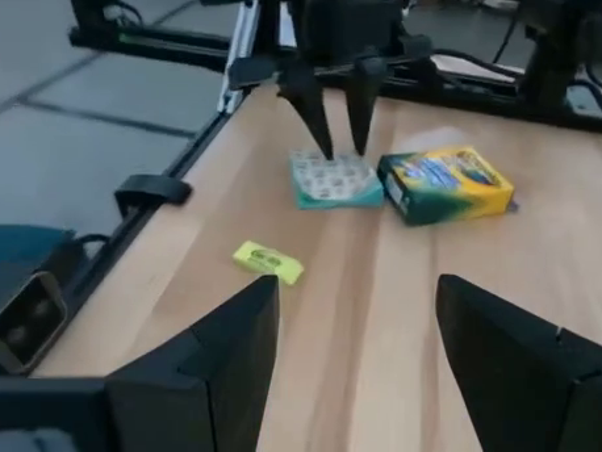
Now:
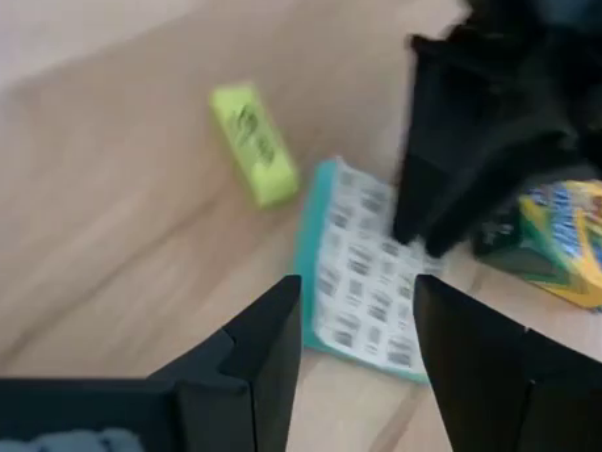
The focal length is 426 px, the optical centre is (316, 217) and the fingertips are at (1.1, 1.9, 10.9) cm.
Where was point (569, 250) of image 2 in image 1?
[452, 186]
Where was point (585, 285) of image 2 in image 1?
[480, 198]
